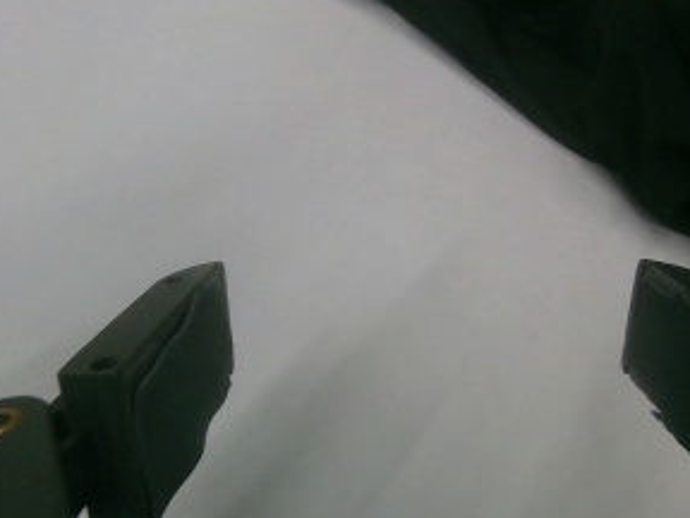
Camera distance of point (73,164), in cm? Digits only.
16.7
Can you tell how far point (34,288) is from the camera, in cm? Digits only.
14.2
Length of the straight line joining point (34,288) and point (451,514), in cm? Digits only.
12.1
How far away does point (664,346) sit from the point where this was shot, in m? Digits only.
0.082
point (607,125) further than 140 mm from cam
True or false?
True.
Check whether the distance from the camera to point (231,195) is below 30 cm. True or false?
True.
